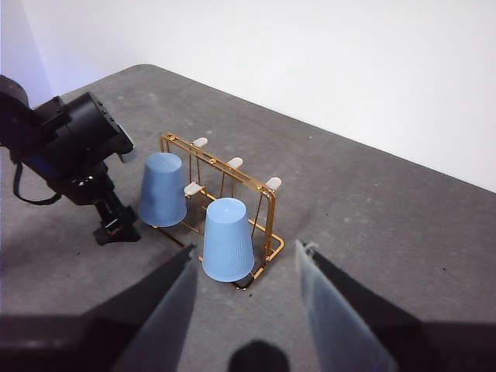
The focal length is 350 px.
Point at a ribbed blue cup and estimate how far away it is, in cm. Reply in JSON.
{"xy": [228, 249], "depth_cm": 48.7}
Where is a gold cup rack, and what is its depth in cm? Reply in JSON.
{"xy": [266, 194], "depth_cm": 48.5}
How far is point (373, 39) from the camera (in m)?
0.735
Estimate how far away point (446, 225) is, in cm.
68.8
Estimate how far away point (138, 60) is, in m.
1.121
